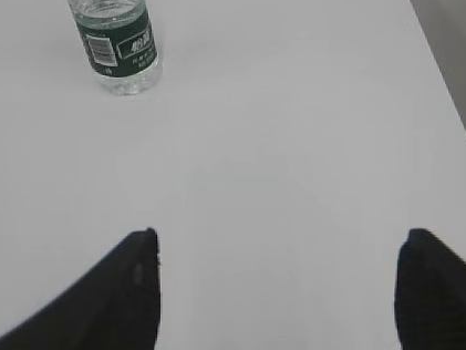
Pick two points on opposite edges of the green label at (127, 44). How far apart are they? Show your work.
Real size ≈ 5.7 cm
Opposite edges: (86, 54), (153, 38)
Apparent size = √((153 − 86)² + (54 − 38)²) = 69 px
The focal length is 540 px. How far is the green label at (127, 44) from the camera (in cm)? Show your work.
Distance = focal length × real size ÷ apparent size = 540 × 5.7 ÷ 69 = 44.6 cm
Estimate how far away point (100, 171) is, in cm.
43.8
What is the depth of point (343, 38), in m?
0.558
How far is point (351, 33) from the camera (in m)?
0.564
